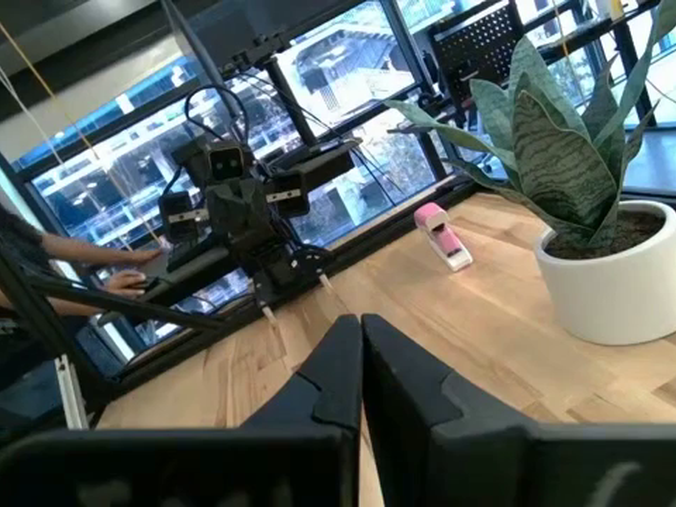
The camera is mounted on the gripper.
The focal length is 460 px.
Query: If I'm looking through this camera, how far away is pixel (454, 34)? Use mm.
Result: Approximately 2191 millimeters.
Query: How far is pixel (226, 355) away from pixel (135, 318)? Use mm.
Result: Approximately 162 millimeters.
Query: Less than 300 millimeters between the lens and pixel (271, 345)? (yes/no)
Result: No.
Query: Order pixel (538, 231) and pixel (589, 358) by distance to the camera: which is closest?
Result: Pixel (589, 358).
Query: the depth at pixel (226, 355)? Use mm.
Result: Approximately 681 millimeters.
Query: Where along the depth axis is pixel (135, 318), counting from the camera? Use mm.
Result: Approximately 710 millimeters.
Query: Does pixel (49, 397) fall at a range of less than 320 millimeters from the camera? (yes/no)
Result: No.
